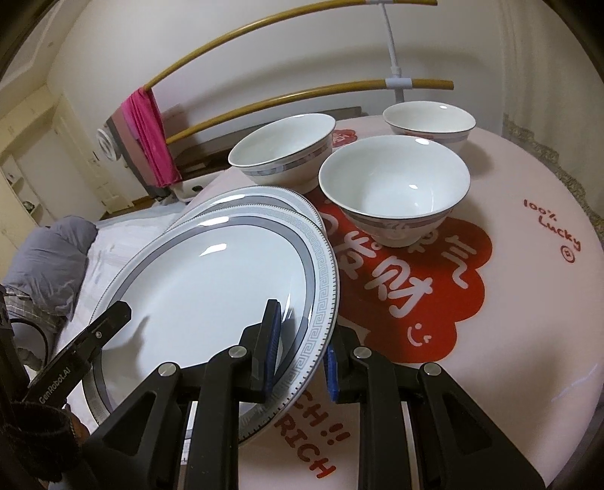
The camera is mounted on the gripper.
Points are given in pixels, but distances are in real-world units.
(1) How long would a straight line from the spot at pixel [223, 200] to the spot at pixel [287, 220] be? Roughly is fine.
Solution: 0.10 metres
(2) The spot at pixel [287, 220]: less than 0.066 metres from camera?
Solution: no
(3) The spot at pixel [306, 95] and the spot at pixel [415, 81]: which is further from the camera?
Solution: the spot at pixel [306, 95]
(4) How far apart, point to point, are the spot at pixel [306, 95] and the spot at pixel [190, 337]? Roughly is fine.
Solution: 1.18 metres
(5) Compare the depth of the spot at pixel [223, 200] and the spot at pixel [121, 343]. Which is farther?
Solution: the spot at pixel [223, 200]
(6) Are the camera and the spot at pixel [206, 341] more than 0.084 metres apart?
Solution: yes
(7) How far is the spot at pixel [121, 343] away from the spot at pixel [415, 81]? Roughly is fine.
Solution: 1.27 metres
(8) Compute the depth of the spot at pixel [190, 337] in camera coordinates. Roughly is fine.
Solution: 0.14 metres
